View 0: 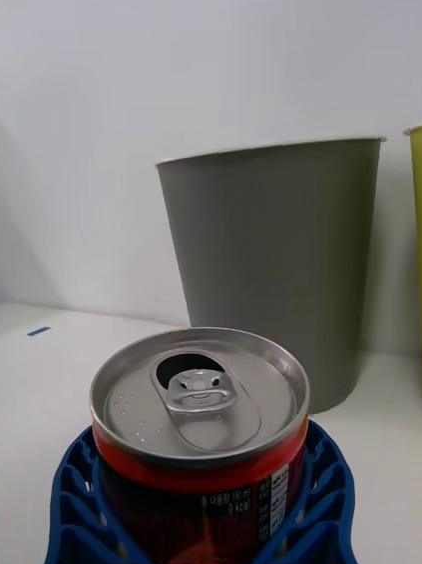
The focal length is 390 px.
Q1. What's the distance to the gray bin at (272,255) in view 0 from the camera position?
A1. roughly 11.7 inches

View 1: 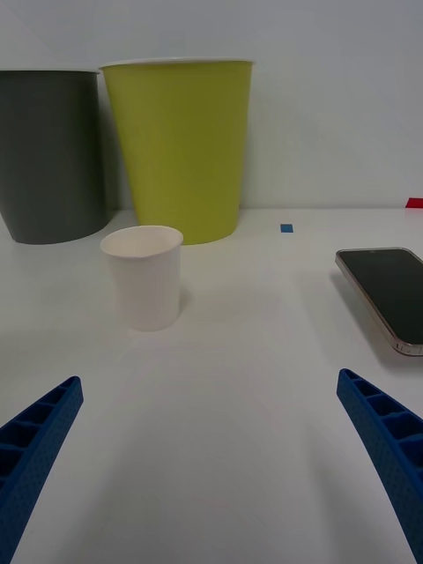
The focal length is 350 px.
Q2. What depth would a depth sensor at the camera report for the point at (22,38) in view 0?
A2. roughly 25.1 inches

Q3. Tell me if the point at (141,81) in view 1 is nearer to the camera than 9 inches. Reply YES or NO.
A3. NO

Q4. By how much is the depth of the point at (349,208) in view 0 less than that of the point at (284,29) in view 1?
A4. 7.8 inches

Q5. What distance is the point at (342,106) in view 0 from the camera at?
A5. roughly 15.7 inches

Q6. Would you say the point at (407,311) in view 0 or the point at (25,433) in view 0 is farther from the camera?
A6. the point at (407,311) in view 0

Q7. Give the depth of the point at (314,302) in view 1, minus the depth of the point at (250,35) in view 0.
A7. -3.1 inches

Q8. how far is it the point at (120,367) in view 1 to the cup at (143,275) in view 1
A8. roughly 3.0 inches

